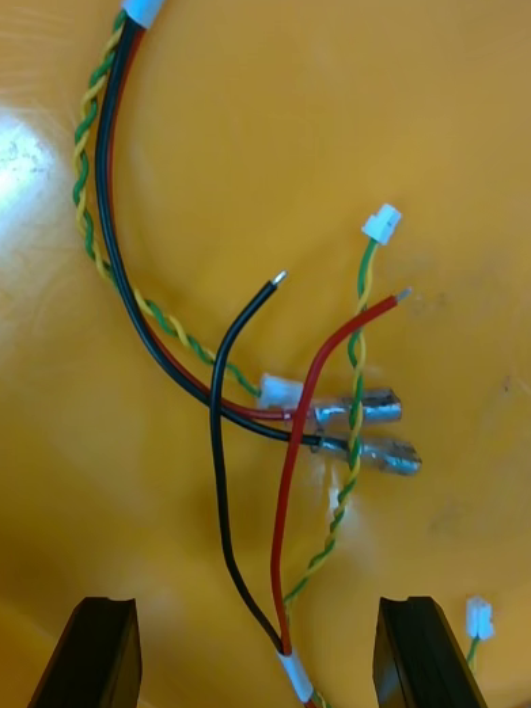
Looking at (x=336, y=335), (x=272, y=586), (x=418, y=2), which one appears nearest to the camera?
(x=418, y=2)

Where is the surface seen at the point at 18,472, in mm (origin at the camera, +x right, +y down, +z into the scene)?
(-54, 26, 116)

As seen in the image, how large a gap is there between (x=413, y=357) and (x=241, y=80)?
0.187 ft

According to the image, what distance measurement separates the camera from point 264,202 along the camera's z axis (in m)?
0.089

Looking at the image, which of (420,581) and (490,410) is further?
(420,581)

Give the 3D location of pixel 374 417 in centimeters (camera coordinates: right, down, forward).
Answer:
(2.0, 1.2, 10.1)

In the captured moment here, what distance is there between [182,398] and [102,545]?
1.82 inches

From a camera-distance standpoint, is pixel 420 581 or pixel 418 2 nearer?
pixel 418 2

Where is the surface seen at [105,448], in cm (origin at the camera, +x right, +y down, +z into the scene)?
(-3.4, 2.0, 11.2)

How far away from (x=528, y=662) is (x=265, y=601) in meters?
0.074

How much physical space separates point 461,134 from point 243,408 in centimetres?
5.9

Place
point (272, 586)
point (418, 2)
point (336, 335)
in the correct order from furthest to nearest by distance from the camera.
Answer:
1. point (272, 586)
2. point (336, 335)
3. point (418, 2)

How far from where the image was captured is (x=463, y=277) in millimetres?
95

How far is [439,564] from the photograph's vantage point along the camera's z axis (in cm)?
12.6

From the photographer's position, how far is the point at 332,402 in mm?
101

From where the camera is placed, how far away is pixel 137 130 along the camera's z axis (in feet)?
0.278

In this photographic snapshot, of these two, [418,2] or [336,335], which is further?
[336,335]

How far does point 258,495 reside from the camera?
0.385ft

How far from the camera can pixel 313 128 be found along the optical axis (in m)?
0.084

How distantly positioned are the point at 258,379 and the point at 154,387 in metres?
0.021

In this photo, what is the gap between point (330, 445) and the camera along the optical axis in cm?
10.1

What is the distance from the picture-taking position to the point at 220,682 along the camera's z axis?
0.148m

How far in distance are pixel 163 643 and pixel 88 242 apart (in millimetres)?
108
